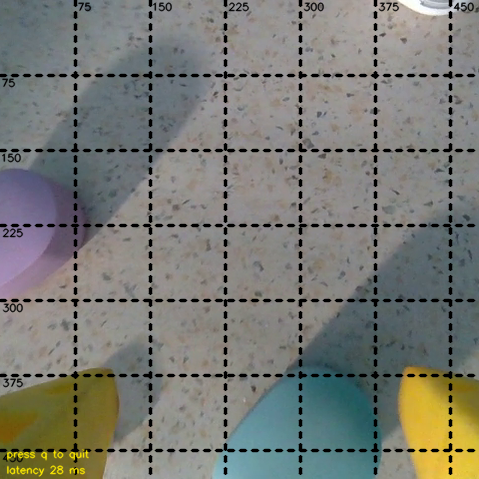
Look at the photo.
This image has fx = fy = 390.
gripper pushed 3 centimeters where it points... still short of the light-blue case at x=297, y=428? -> No.
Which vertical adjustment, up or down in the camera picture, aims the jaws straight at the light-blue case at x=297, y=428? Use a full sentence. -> Aiming the end effector at the light-blue case at x=297, y=428 requires, in the camera image, a move down.
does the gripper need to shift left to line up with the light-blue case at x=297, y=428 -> No.
